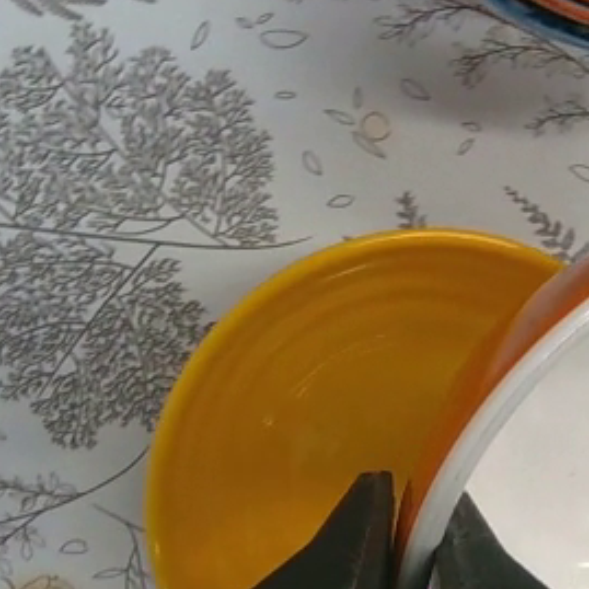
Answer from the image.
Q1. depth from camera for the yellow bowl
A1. Roughly 195 mm.

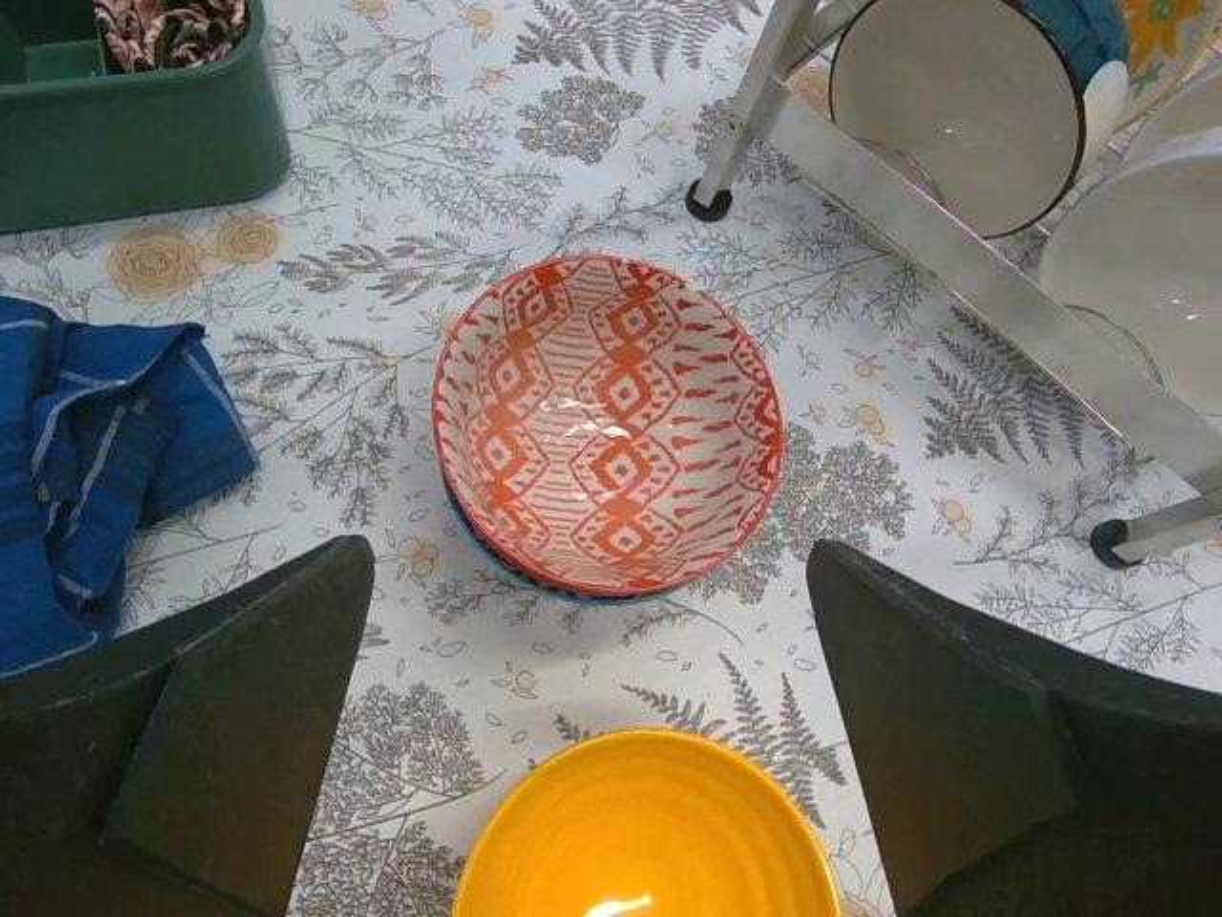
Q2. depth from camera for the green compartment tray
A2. Roughly 294 mm.

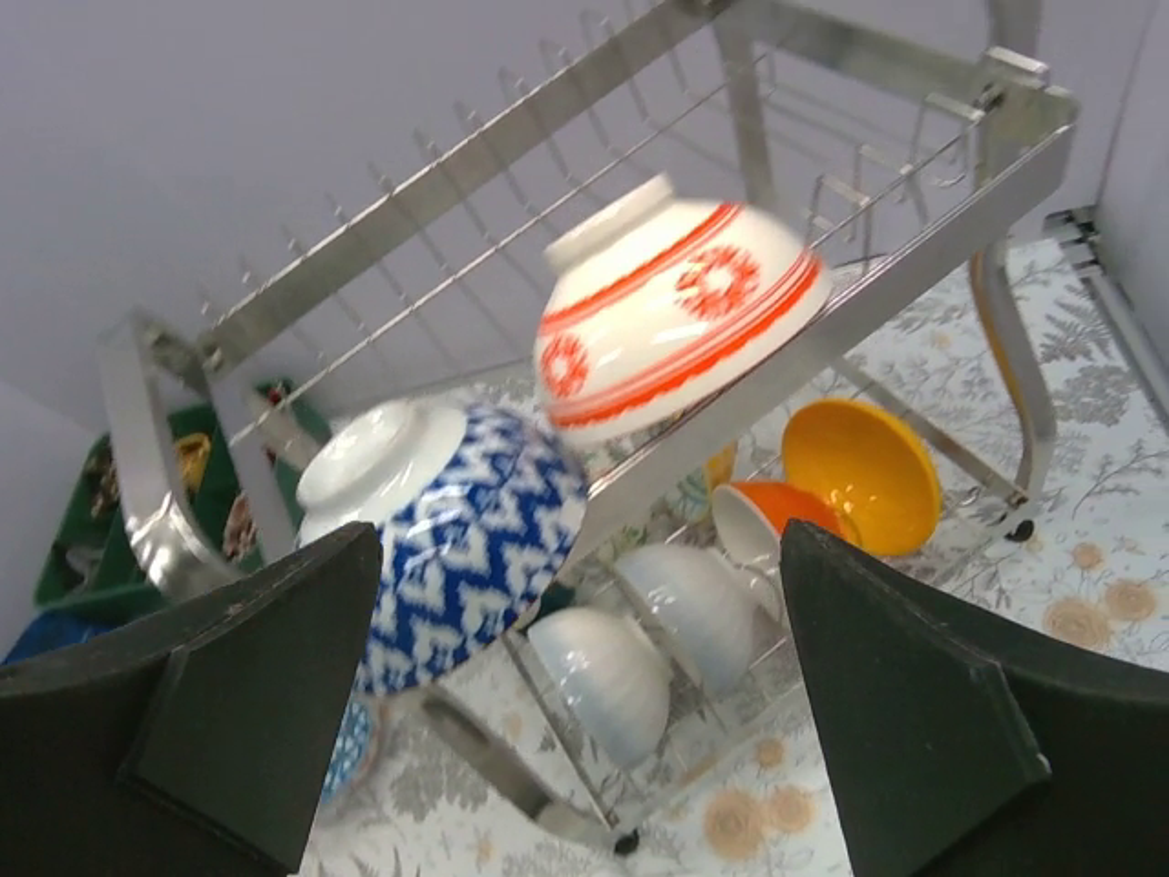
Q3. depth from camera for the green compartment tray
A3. Roughly 735 mm.

